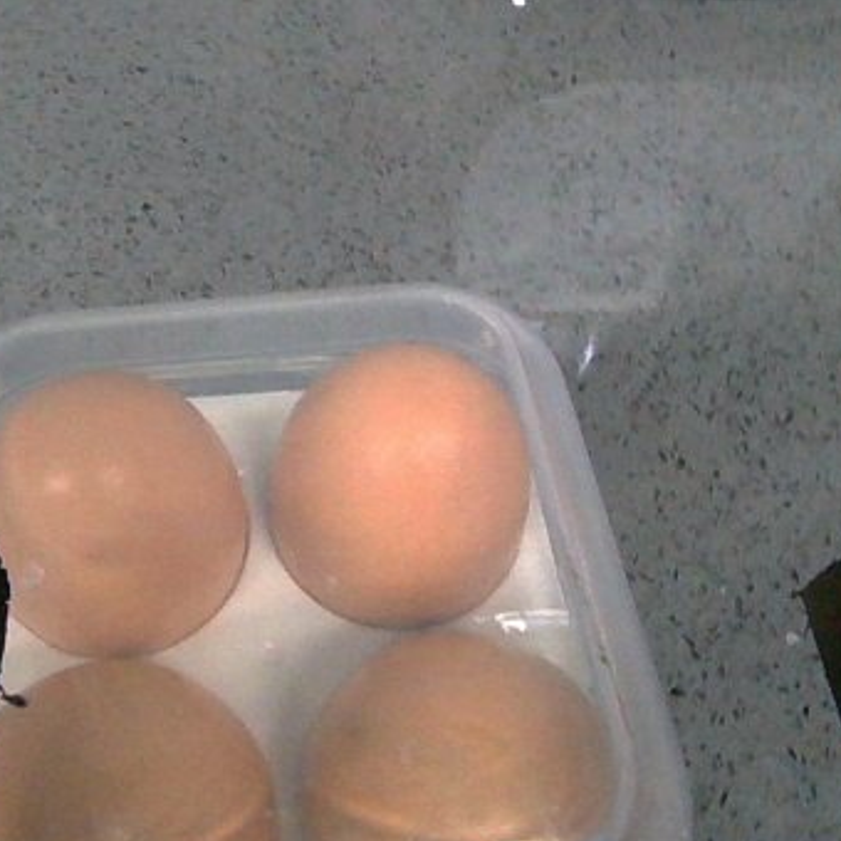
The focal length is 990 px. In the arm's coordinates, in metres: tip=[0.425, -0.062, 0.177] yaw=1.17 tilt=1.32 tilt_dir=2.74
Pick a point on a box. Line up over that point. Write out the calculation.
Box: at (275, 659)
Going straight down, the gripper lands at: (386, 700)
Error right in the image: about -0.013 m
Error up in the image: about 0.016 m
Image right, in the arm's axes = (cos(yaw), sin(yaw)) = (cos(1.17), sin(1.17)) = (0.390, 0.921)
Image up, in the arm's axes = (-sin(yaw), cos(yaw)) = (-0.921, 0.390)
Move = error right * image right + error up * image up = -0.013 * (0.390, 0.921) + 0.016 * (-0.921, 0.390) = (-0.020, -0.006) m
Target = tip + move = (0.425, -0.062) + (-0.020, -0.006) = (0.405, -0.068) m
Distance to move = sqrt((-0.020)^2 + (-0.006)^2) = 0.021 m
Lined up before the move (within 0.02 m)? 0.021 >= 0.02, so no
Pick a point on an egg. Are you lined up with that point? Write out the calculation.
Egg: at (110, 498)
Going straight down, the gripper lands at: (386, 700)
Error right in the image: about -0.037 m
Error up in the image: about 0.025 m
Image right, in the arm's axes = (cos(yaw), sin(yaw)) = (cos(1.17), sin(1.17)) = (0.390, 0.921)
Image up, in the arm's axes = (-sin(yaw), cos(yaw)) = (-0.921, 0.390)
Move = error right * image right + error up * image up = -0.037 * (0.390, 0.921) + 0.025 * (-0.921, 0.390) = (-0.037, -0.024) m
Target = tip + move = (0.425, -0.062) + (-0.037, -0.024) = (0.388, -0.086) m
Distance to move = sqrt((-0.037)^2 + (-0.024)^2) = 0.044 m
Lined up (within 0.02 m)? 0.044 >= 0.02, so no
